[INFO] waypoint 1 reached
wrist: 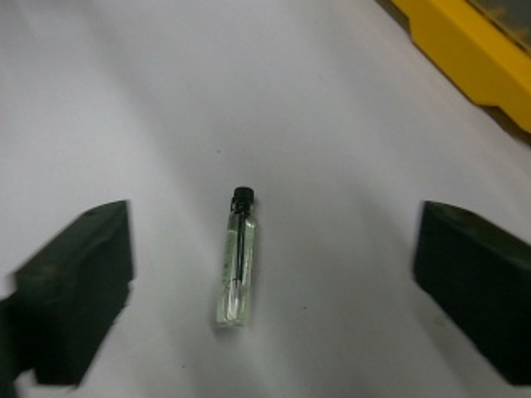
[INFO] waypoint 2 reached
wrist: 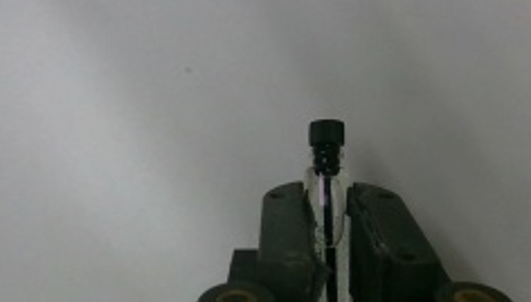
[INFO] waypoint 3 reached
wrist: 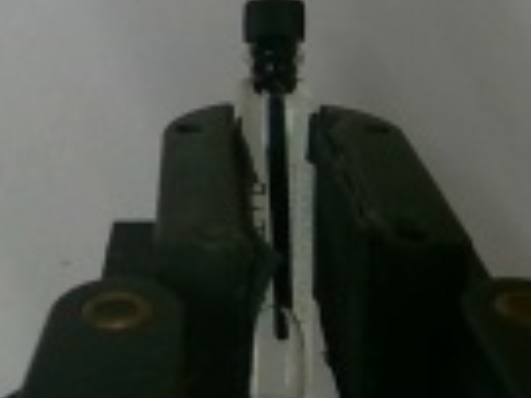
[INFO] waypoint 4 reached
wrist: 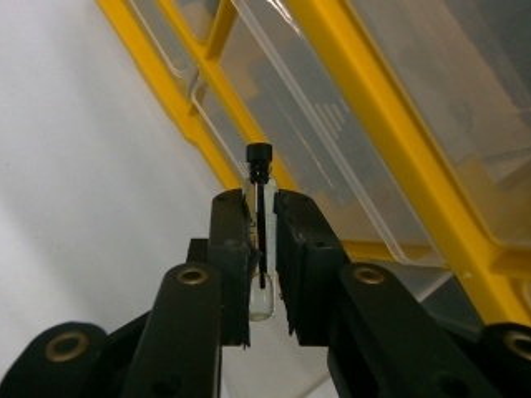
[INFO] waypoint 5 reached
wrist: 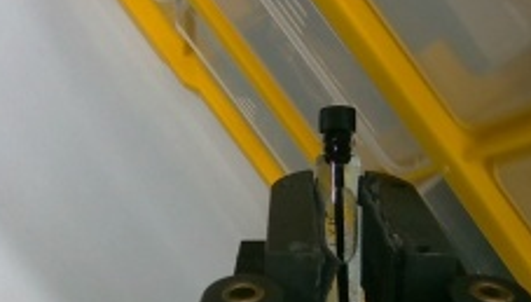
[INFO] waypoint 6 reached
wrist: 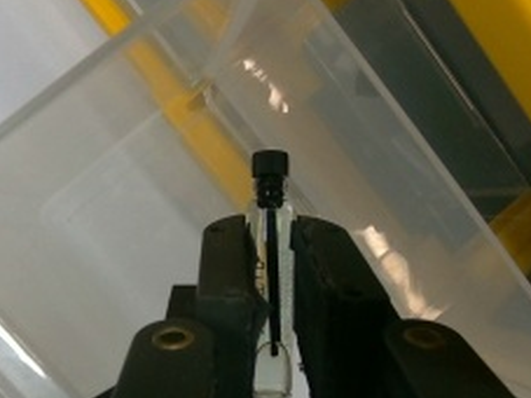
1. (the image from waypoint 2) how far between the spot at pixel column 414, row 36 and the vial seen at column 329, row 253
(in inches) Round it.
3 inches
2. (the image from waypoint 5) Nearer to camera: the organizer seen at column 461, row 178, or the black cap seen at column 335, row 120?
the black cap
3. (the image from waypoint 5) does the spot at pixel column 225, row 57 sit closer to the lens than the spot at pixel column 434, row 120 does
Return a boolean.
false
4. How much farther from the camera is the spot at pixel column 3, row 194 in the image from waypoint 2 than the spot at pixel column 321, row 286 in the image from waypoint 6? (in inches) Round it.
3 inches
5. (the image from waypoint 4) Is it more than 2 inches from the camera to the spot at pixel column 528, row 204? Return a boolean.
true
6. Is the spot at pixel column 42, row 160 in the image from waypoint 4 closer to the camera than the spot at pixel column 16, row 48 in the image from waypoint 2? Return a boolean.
false
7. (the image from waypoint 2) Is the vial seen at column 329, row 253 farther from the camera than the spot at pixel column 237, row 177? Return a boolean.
false
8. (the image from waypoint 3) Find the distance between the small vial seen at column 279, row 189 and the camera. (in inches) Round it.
4 inches
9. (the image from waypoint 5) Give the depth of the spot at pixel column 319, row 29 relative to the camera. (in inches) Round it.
6 inches
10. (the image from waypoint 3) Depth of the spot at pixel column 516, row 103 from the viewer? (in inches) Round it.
7 inches
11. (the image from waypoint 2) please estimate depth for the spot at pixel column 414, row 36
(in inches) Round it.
6 inches
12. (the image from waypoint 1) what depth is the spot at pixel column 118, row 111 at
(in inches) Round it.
6 inches
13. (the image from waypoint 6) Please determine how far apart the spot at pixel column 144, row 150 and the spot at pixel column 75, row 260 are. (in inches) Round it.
3 inches
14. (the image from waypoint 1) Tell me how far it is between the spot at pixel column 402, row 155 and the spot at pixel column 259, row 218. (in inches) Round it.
3 inches
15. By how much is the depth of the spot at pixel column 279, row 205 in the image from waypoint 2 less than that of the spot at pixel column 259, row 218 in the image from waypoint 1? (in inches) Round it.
2 inches
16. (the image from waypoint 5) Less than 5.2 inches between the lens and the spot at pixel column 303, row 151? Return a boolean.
false
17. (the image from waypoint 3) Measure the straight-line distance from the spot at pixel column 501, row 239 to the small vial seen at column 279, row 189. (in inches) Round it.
4 inches
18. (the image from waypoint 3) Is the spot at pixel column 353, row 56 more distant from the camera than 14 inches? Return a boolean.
false
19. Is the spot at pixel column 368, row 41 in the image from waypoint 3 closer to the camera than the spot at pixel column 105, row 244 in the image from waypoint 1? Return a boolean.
false
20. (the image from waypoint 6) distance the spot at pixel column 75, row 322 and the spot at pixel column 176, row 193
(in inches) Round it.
3 inches
